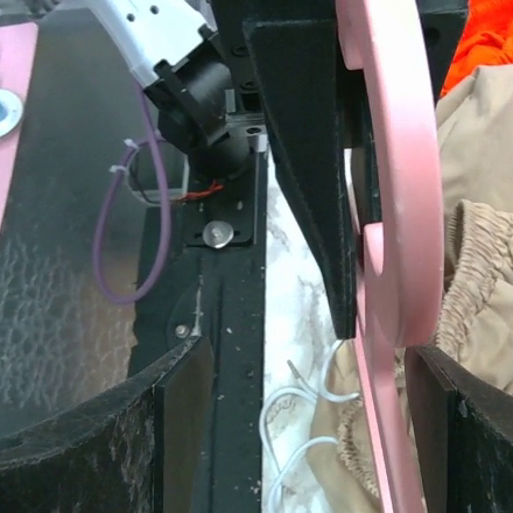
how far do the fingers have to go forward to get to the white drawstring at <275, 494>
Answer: 5.0 cm.
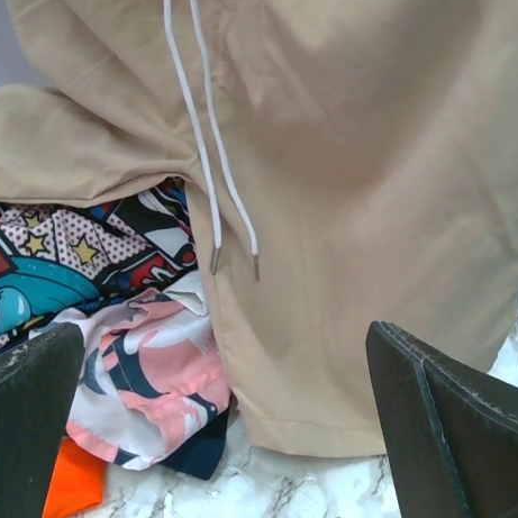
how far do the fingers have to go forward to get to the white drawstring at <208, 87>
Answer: 21.9 cm.
